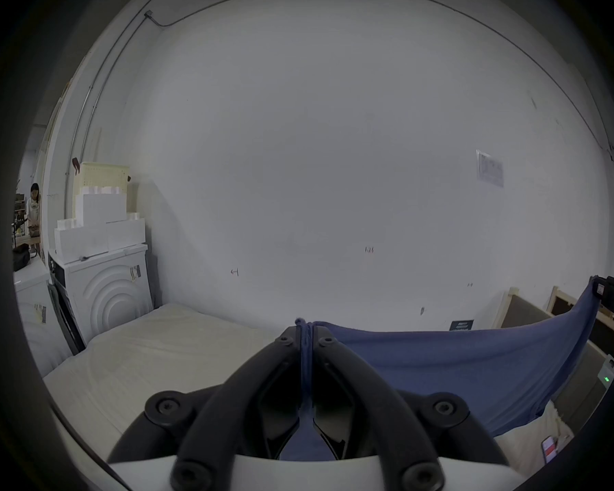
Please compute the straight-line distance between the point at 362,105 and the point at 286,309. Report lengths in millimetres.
approximately 1060 mm

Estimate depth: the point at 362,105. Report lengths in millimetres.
approximately 725 mm

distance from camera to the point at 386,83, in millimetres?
approximately 680 mm

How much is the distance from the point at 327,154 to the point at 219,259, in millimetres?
approximately 744 mm

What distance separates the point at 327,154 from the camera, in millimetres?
approximately 792 mm

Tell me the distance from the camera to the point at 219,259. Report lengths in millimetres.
approximately 954 mm

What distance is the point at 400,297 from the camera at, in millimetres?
approximately 844 mm

